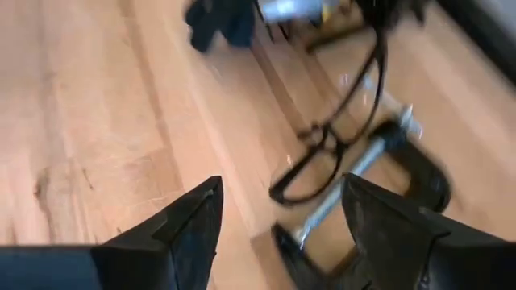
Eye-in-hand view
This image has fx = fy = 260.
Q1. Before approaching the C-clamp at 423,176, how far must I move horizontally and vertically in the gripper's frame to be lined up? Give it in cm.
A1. right 12.2 cm, then down 4.1 cm

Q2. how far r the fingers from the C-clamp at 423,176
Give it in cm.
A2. roughly 15.7 cm

